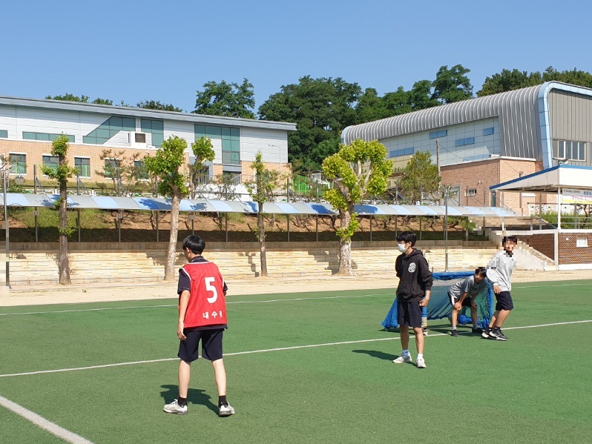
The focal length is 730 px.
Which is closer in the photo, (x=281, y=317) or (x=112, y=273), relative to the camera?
(x=281, y=317)

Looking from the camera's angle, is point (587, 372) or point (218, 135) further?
point (218, 135)

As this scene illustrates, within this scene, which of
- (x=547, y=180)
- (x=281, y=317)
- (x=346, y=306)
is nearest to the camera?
(x=281, y=317)

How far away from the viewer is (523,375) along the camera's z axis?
31.8 ft

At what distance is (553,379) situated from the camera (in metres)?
9.38

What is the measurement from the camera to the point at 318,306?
21.2 meters

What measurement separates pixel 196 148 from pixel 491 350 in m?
26.9

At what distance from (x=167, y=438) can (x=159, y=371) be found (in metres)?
3.58

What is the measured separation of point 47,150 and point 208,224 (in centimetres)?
1363

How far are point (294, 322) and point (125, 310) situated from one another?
600 centimetres

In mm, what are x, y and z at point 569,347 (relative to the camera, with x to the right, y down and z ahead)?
(4544, 2100, 12290)

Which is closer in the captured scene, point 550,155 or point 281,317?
point 281,317

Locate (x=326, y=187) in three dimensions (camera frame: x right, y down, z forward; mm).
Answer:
(1947, -2157, 47343)

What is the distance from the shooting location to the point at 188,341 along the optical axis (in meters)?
7.14

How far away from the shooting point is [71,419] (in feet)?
23.6

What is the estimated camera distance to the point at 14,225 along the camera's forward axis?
39446 mm

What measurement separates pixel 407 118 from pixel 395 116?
19.7ft

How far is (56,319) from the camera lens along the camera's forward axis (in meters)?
17.9

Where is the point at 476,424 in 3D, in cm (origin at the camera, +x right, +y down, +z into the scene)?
(175, 196, 705)

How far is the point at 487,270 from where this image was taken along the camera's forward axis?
1346 cm

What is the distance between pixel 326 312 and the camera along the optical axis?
19.2 metres

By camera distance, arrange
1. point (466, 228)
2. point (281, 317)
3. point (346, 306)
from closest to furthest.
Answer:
point (281, 317), point (346, 306), point (466, 228)

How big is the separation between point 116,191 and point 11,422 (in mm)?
36321
